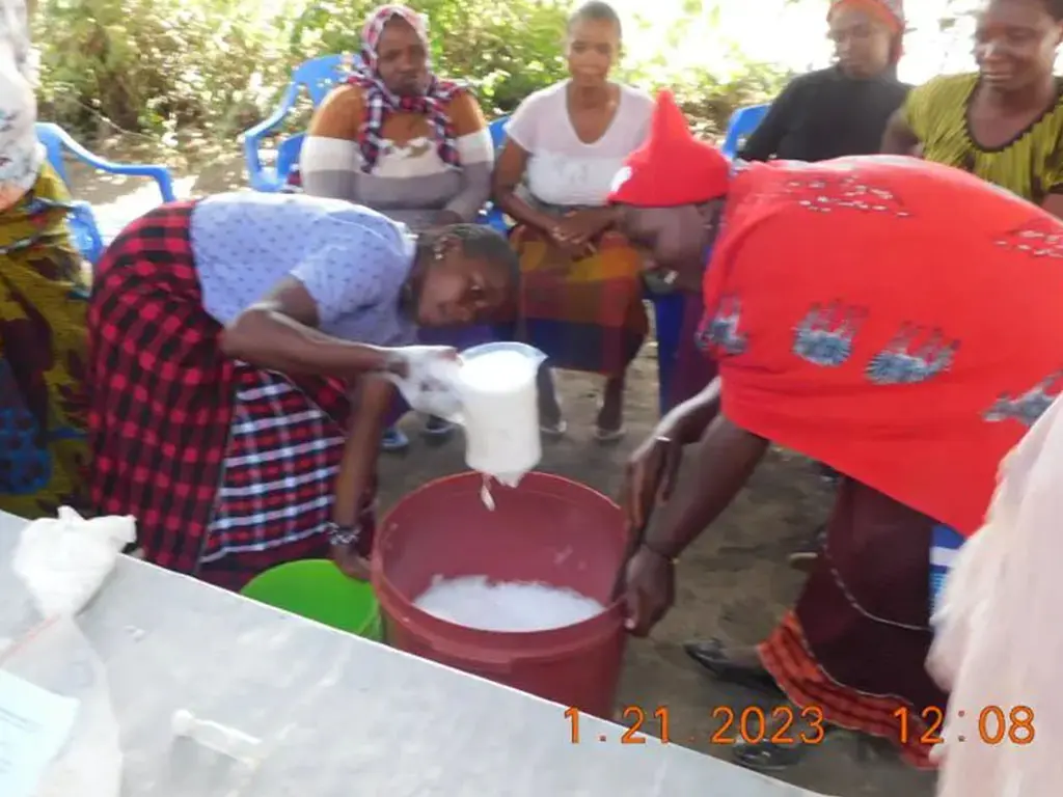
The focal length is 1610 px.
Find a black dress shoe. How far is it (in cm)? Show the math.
Position in the image: (729, 668)
Endpoints: (684, 644), (782, 693)
Size in the image = √((782 - 684)² + (693 - 644)²) = 110 px
Physical size ≈ 18.8 cm
Depth = focal length · physical size / size in the image = 1610 · 18.8 / 110 = 275.2 cm
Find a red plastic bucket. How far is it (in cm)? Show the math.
Position in the image: (508, 551)
Endpoints: (387, 516), (625, 643)
Size in the image = √((625 - 387)² + (643 - 516)²) = 270 px
Physical size ≈ 40.3 cm
Depth = focal length · physical size / size in the image = 1610 · 40.3 / 270 = 240.3 cm
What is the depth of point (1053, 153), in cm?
282.6
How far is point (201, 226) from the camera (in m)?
2.513
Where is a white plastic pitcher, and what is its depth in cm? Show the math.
Position in the image: (499, 409)
Endpoints: (497, 342), (503, 484)
Size in the image = √((503 - 497)² + (484 - 342)²) = 142 px
Physical size ≈ 19.7 cm
Depth = focal length · physical size / size in the image = 1610 · 19.7 / 142 = 223.4 cm
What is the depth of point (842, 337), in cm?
213.2
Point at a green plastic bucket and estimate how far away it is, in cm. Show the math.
Position in the image: (319, 596)
Endpoints: (255, 576), (380, 615)
Size in the image = √((380 - 255)² + (615 - 576)²) = 131 px
Physical size ≈ 20.3 cm
Depth = focal length · physical size / size in the image = 1610 · 20.3 / 131 = 249.5 cm
